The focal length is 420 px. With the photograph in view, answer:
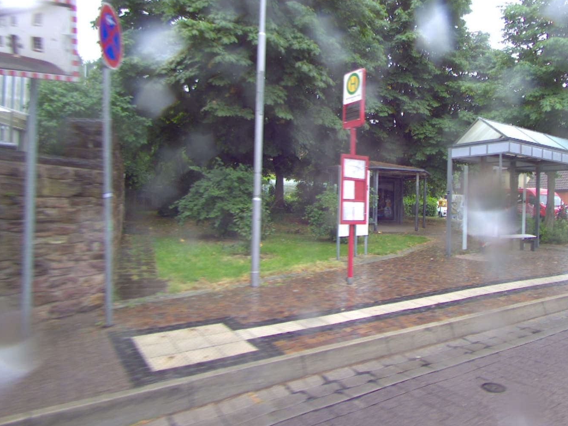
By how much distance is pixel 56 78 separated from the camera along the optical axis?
4.11 meters

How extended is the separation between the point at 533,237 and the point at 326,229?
631 cm

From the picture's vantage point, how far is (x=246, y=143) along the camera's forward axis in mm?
13303

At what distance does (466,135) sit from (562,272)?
4000 mm

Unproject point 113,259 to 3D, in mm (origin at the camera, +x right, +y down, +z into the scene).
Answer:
(-3079, 806, 8056)

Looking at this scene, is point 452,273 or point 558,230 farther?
point 558,230

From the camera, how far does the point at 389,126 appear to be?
75.4 ft

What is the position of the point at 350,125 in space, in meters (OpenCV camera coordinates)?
(1.07, -1.34, 6.60)

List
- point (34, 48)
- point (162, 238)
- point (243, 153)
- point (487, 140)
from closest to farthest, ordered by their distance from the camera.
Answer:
point (34, 48) < point (487, 140) < point (162, 238) < point (243, 153)

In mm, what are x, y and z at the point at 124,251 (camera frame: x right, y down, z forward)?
(-3185, 739, 8882)

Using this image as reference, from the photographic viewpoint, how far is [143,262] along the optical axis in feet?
25.9

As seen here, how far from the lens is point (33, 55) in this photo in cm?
407

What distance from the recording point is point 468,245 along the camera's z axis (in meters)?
11.1

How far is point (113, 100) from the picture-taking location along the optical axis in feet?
40.4

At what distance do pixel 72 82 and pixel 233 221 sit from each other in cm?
741

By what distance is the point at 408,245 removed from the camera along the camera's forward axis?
1093 cm

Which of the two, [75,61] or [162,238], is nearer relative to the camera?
[75,61]

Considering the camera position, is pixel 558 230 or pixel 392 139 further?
pixel 392 139

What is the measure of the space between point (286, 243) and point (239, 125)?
7223mm

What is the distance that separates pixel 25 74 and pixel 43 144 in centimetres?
1170

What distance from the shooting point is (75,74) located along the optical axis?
4141mm

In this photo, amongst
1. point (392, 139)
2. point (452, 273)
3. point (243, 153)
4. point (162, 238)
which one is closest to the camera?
point (452, 273)

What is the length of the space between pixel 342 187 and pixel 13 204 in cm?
418
